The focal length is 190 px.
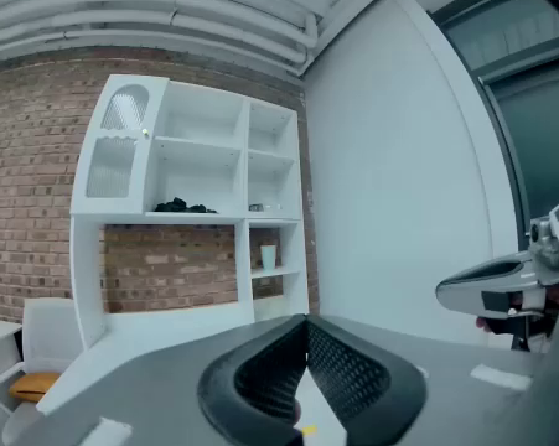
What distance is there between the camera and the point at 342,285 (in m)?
1.131

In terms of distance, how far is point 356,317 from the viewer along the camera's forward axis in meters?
1.015

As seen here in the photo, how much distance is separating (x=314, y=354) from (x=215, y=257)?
1.037 m

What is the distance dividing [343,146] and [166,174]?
1.069m

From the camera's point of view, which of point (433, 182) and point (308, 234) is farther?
point (308, 234)

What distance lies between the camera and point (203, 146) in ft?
2.653

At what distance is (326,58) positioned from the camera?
4.225 feet

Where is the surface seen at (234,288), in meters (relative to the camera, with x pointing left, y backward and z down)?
(0.267, -1.066, 0.379)

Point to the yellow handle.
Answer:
[310, 428]

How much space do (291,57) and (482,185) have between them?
1512 mm

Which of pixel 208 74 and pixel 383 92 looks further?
pixel 208 74

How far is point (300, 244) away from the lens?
942 mm

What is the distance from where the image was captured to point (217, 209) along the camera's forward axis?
3.334ft

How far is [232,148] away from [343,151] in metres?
0.719

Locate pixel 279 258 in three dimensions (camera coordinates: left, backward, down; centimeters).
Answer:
(0.3, -115.8, 22.1)

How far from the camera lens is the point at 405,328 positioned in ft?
2.403

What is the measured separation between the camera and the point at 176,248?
96.4 centimetres

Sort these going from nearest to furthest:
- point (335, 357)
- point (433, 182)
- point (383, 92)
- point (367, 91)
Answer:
point (335, 357)
point (433, 182)
point (383, 92)
point (367, 91)
